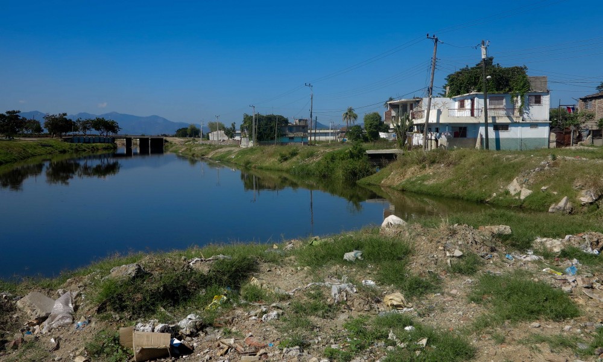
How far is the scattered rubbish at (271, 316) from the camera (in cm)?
719.1
